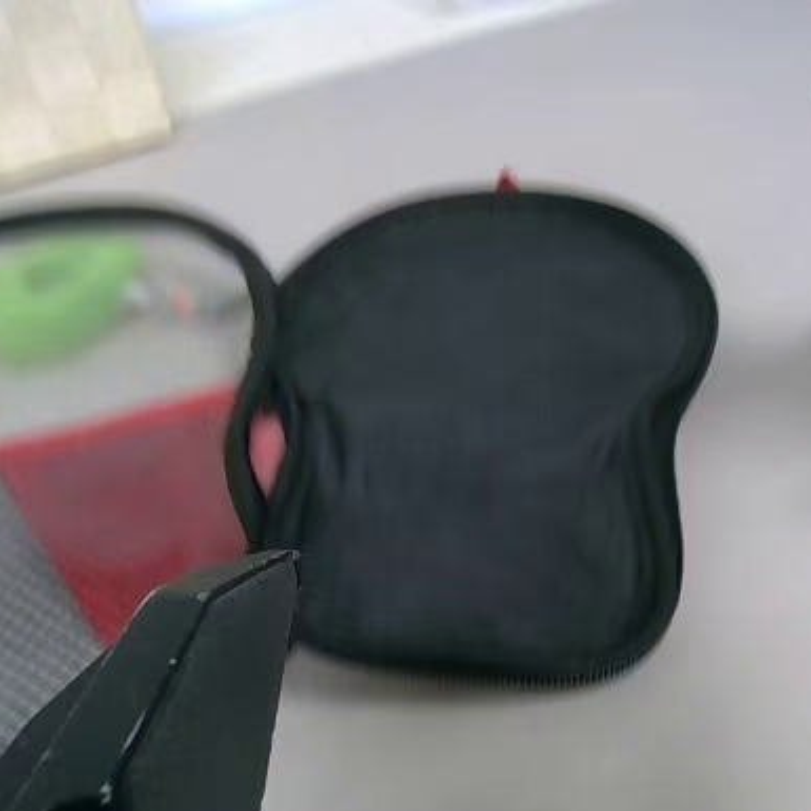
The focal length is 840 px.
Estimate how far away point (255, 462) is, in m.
0.25
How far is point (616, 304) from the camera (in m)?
0.31
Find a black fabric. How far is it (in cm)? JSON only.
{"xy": [483, 363], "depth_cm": 29.3}
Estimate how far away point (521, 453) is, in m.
0.26
